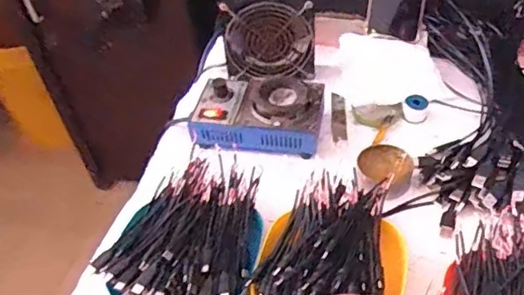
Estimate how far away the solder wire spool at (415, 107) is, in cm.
68.2
